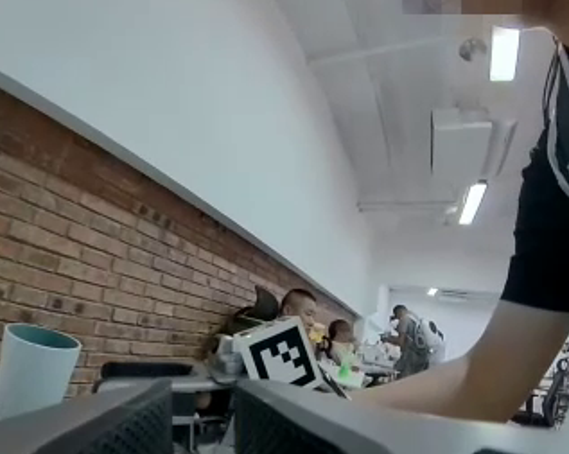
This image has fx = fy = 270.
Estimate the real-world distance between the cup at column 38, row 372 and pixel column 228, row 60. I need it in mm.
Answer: approx. 1310mm
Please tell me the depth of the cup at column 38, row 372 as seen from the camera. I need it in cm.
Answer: approx. 14.2cm
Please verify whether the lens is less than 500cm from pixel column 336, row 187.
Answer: yes
